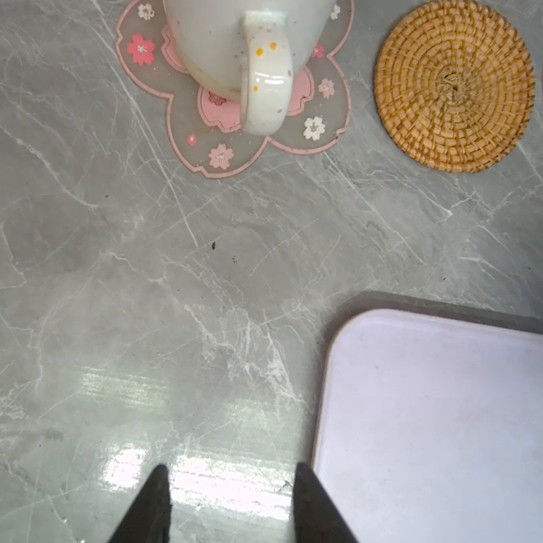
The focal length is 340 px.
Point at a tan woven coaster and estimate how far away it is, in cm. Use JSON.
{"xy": [455, 76], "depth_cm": 22.4}
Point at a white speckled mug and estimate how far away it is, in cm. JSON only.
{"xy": [246, 36], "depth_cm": 13.3}
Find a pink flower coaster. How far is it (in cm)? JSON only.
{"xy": [215, 148], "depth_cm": 21.6}
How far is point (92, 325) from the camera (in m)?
0.211
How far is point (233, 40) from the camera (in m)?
0.152
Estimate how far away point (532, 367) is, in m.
0.225
